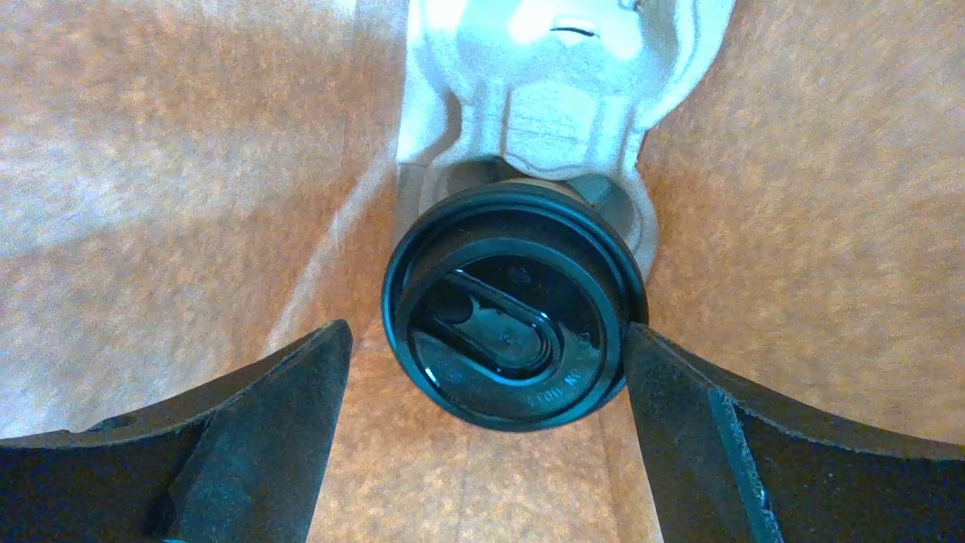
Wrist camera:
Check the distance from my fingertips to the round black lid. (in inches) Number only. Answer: 0.5
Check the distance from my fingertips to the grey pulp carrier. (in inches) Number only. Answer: 5.4
